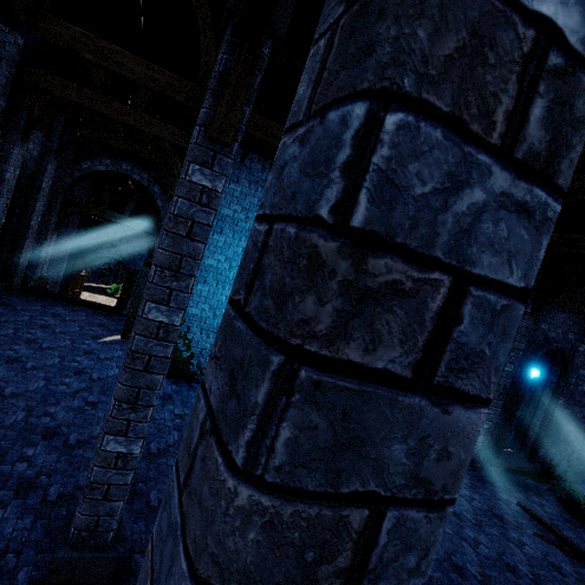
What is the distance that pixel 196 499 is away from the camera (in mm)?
701

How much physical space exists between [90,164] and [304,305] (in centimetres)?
1961

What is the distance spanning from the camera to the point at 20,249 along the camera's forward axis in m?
14.1

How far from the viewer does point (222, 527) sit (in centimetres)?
61

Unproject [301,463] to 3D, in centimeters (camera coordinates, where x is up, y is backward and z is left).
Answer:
(-26, -59, -2)

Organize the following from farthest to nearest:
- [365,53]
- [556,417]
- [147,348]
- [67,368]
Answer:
[556,417] → [67,368] → [147,348] → [365,53]

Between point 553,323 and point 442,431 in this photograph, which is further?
point 553,323

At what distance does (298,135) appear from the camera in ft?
2.47

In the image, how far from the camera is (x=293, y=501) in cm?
60

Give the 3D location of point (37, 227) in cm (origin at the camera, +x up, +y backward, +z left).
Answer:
(259, -1492, 1009)

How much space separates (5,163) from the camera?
33.9 feet

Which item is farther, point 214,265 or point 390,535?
point 214,265

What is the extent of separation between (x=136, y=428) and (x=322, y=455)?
4556mm

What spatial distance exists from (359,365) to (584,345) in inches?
629

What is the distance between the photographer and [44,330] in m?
11.9

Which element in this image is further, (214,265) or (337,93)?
(214,265)

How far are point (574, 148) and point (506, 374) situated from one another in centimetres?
1317

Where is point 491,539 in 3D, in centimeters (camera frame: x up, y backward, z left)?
(-558, -869, -450)

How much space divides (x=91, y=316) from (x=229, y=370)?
16.0m

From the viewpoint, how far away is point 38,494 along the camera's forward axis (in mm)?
5754

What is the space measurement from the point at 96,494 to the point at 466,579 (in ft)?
22.1

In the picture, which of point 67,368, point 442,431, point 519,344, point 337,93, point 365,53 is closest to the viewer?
point 365,53

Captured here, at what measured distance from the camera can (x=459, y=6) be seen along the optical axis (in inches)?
21.2
